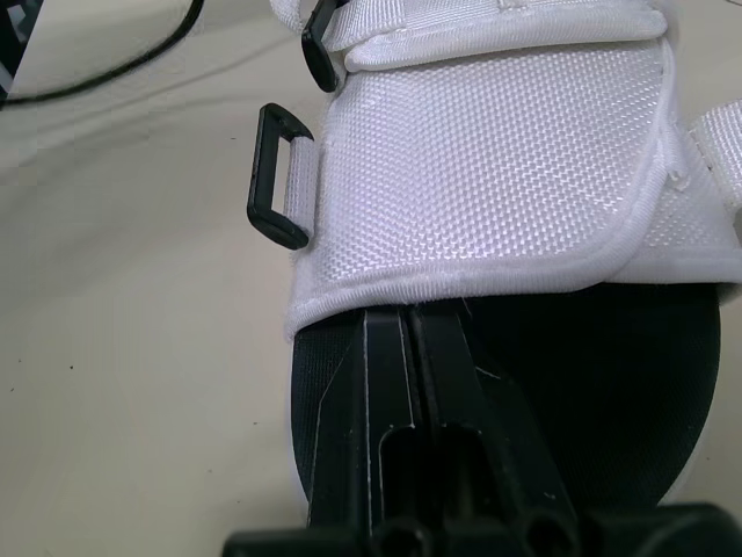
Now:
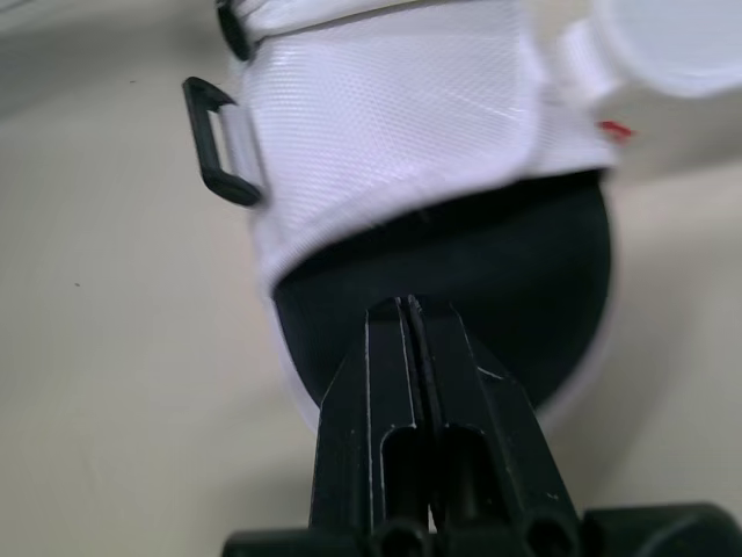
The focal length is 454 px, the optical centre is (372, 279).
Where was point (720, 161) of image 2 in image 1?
out of view
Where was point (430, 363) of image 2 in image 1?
on the gripper
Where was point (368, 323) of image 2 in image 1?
on the gripper
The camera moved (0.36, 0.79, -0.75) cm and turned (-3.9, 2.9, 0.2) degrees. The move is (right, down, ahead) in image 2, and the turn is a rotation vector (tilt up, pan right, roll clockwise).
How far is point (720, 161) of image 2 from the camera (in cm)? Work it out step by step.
Match in image 1: out of view, so can't triangulate
Estimated depth ~ 13.2 cm
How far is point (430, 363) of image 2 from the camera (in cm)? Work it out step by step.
Match in image 1: it moves with the camera, so can't triangulate
Estimated depth ~ 6.8 cm
